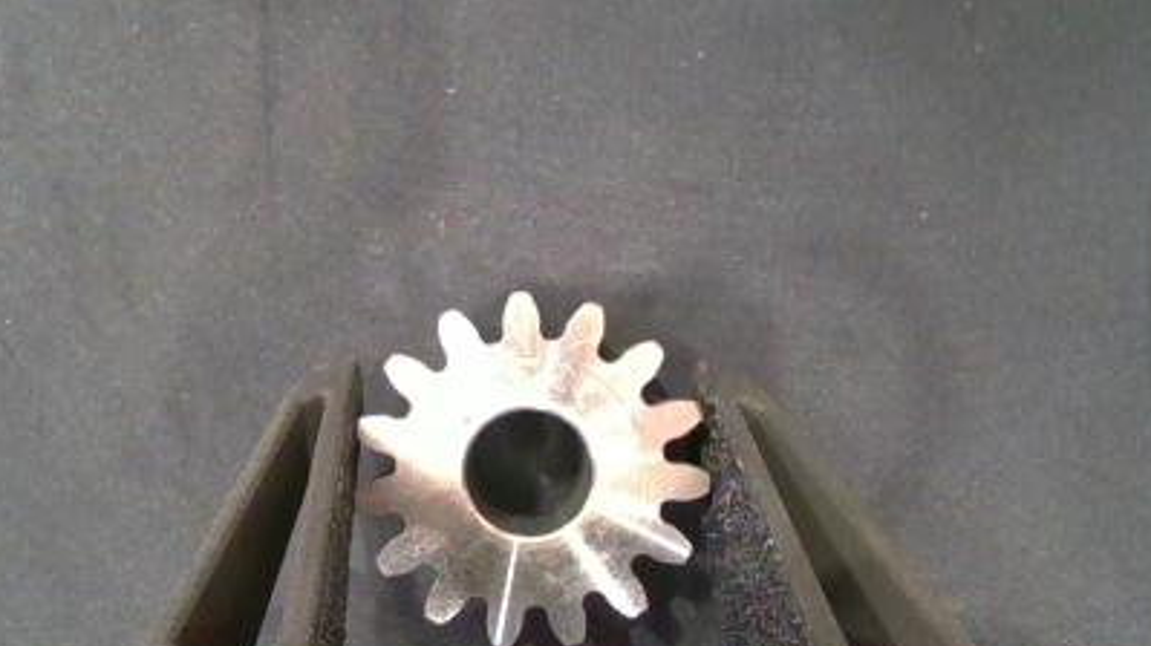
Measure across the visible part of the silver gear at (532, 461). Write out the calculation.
Actual size ≈ 3.8 cm
Edge pixels: (525, 295), (538, 603)
Size in pixels = √((538 - 525)² + (603 - 295)²) = 308 px
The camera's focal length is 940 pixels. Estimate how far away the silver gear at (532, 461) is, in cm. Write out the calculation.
Depth = focal length × actual size / size in pixels = 940 × 3.8 / 308 = 11.6 cm
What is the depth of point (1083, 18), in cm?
12.5
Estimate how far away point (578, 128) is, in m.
0.13
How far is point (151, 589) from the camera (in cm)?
13.8
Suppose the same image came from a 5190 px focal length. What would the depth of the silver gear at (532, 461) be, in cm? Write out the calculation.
Depth = focal length × actual size / size in pixels = 5190 × 3.8 / 308 = 64.0 cm
